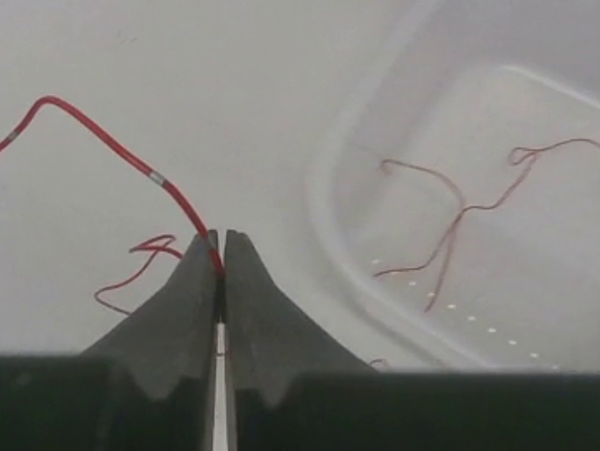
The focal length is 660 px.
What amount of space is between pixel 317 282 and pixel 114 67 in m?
0.315

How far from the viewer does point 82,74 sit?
66.5cm

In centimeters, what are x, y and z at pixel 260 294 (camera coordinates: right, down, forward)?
(-0.7, 1.1, 10.7)

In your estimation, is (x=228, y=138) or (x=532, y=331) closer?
(x=532, y=331)

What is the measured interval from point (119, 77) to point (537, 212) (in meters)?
0.428

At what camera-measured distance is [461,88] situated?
65.0 cm

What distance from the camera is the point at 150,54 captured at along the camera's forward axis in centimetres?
67.6

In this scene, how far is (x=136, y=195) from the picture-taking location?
2.005 feet

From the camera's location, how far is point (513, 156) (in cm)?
62.7

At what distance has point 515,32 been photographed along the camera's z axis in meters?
0.624

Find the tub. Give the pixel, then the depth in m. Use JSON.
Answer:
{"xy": [352, 163], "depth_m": 0.486}

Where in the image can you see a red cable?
[104,138]

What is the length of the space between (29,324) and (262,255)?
0.709 ft

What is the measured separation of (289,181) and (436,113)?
0.515 feet

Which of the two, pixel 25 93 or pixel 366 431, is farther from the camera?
pixel 25 93

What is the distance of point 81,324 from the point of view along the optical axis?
1.844ft

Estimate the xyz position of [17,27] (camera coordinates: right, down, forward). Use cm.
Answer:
(-31.8, -22.3, 68.8)

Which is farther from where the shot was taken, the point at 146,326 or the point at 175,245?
the point at 175,245

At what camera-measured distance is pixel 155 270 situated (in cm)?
58.3
